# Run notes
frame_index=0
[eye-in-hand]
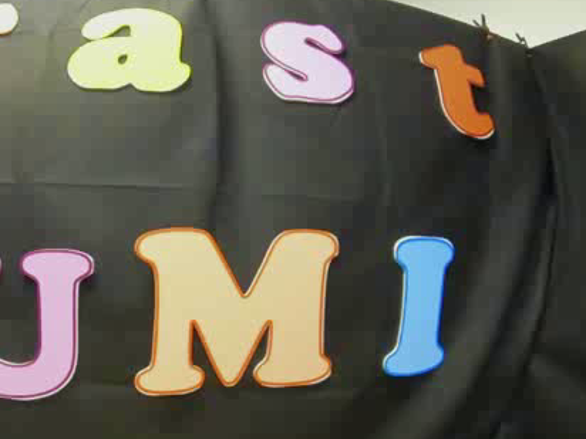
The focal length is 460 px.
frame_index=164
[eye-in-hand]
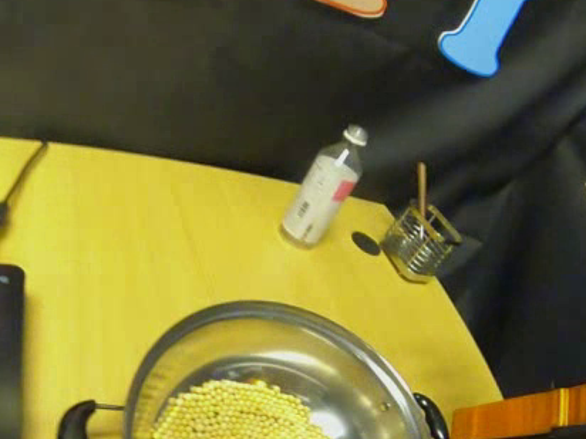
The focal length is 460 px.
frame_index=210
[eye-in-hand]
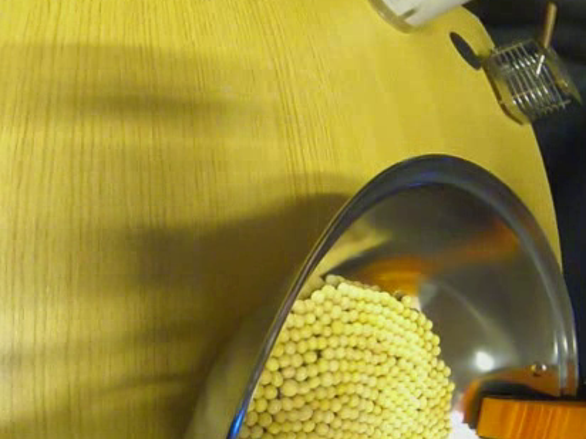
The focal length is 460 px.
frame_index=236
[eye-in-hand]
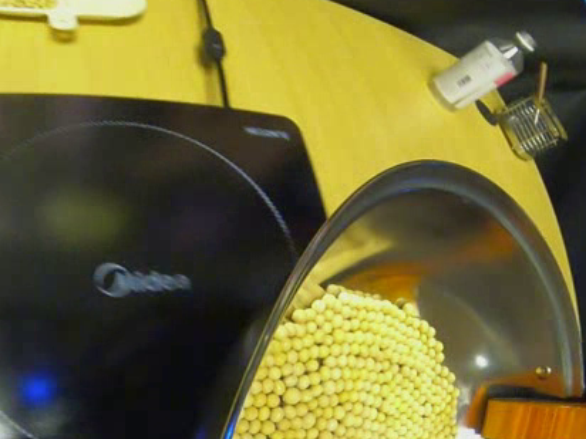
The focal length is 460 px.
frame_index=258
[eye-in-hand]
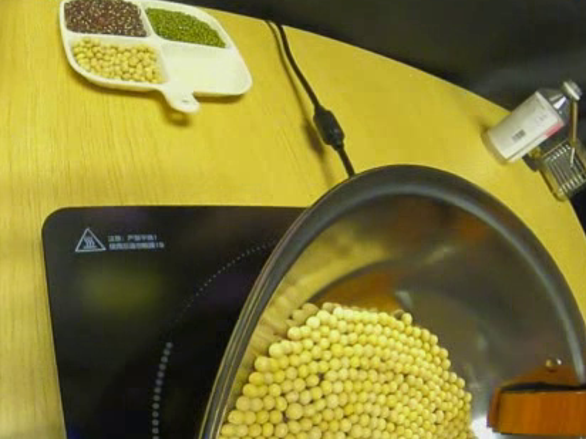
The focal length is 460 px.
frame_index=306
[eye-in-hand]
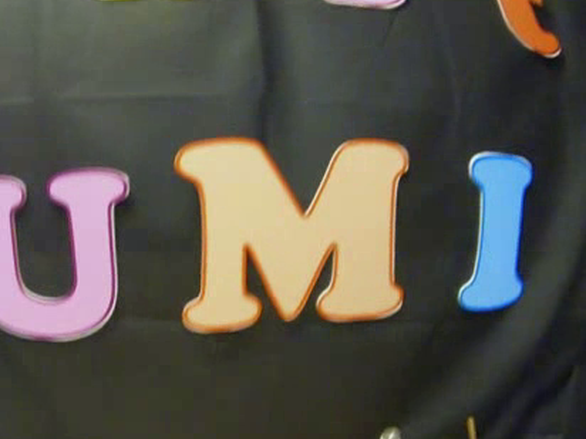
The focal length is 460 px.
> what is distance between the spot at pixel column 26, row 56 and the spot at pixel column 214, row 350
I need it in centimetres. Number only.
62.1
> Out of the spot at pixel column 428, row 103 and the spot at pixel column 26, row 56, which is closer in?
spot at pixel column 26, row 56
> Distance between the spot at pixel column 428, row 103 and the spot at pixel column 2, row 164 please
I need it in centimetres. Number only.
70.3
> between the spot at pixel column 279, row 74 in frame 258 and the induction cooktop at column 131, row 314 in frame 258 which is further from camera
spot at pixel column 279, row 74 in frame 258
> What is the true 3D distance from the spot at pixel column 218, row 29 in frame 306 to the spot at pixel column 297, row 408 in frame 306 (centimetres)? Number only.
71.5
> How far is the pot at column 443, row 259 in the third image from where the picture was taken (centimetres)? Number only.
22.6
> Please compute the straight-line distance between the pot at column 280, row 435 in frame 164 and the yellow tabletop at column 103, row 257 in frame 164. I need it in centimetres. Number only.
26.7
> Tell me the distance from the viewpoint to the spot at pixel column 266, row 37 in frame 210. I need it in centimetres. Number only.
27.1
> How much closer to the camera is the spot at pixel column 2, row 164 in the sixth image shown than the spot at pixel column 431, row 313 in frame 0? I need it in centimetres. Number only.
27.1
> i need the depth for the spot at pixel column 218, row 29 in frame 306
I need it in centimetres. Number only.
68.5
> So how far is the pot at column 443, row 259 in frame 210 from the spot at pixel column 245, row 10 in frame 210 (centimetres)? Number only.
20.2
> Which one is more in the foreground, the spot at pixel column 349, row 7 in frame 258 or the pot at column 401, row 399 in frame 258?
pot at column 401, row 399 in frame 258
